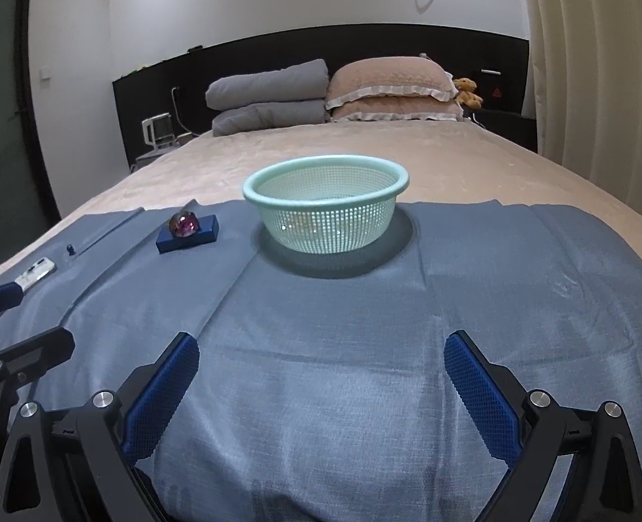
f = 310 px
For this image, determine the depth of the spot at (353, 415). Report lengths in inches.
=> 7.3 inches.
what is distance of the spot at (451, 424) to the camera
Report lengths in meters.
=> 0.169 meters.
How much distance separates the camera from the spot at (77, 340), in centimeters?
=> 24.9 centimeters.
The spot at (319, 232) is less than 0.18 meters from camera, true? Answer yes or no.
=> No.
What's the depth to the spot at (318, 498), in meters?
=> 0.141 meters.
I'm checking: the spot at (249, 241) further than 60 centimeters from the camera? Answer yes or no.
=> No.
